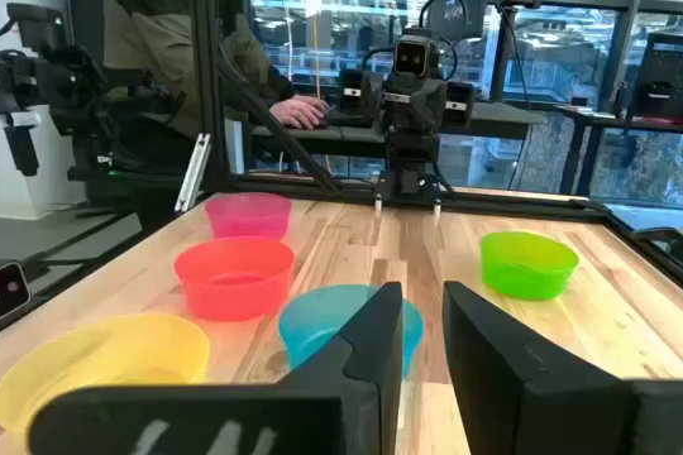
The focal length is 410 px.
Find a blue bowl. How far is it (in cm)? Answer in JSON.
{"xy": [323, 309], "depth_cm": 38.5}
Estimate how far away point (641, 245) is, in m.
0.66
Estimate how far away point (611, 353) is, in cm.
39.9
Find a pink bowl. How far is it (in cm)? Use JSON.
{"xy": [267, 219], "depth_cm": 55.8}
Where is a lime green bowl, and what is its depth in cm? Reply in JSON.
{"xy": [539, 282], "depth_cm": 46.8}
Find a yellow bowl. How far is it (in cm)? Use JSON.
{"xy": [146, 349], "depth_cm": 32.7}
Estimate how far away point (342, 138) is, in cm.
109.6
